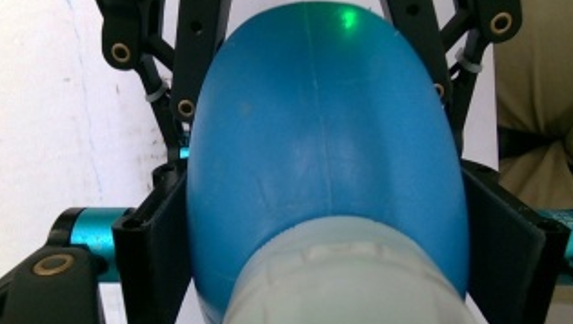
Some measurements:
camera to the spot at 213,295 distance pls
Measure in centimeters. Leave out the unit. 7.0
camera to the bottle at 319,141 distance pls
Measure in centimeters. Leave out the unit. 6.4
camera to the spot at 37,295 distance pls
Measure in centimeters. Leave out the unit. 6.1
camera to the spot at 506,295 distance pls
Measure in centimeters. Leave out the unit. 7.7
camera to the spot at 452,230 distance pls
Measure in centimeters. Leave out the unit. 7.1
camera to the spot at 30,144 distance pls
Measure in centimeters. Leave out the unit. 29.9
